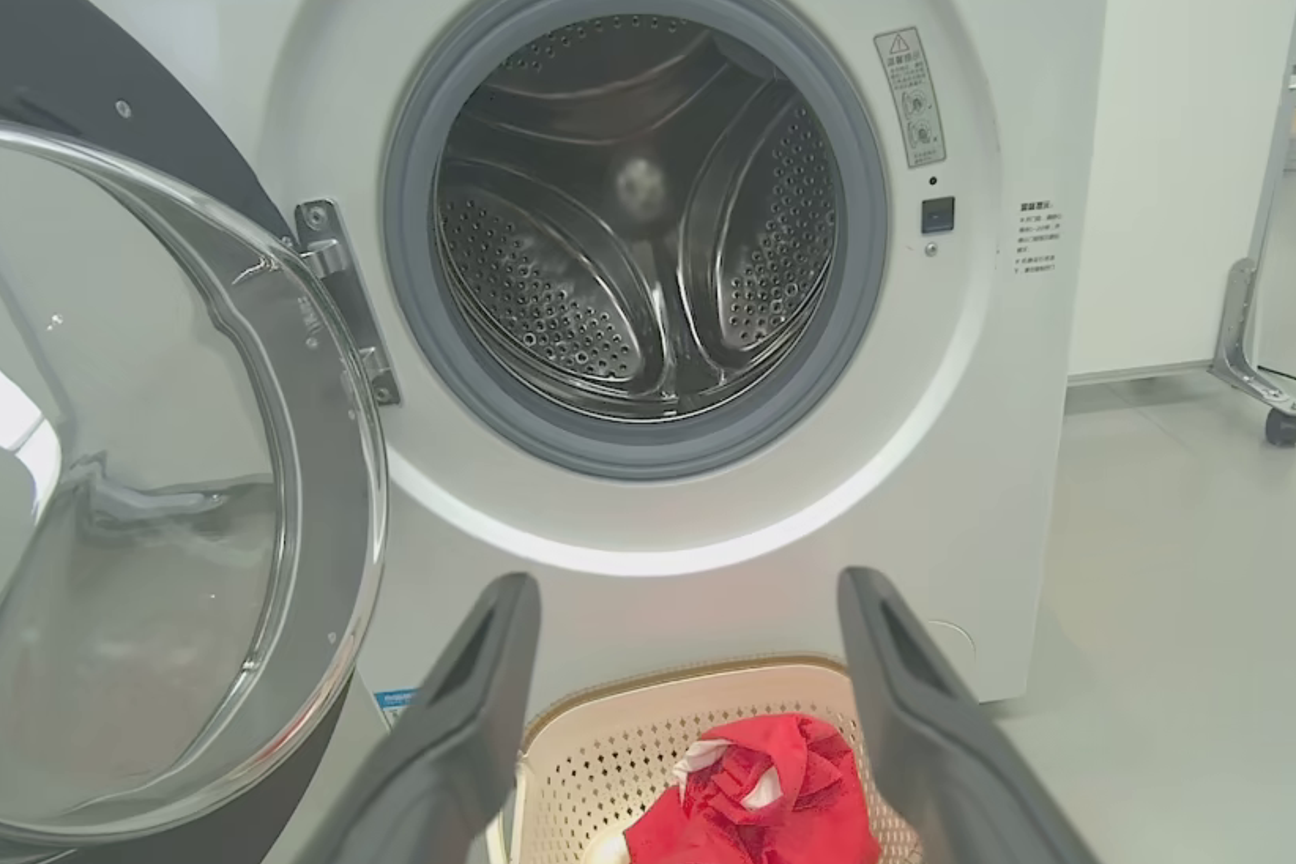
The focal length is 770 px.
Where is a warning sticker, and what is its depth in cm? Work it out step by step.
Position in the image: (904, 59)
Opposite edges: (896, 32), (931, 163)
Size in the image = √((931 - 896)² + (163 - 32)²) = 136 px
Physical size ≈ 8.1 cm
Depth = focal length × physical size / size in the image = 770 × 8.1 / 136 = 45.9 cm
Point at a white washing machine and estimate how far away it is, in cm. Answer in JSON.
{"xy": [729, 405], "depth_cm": 58.3}
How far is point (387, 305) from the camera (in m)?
0.541
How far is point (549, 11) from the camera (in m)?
0.451
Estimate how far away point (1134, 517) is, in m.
1.065
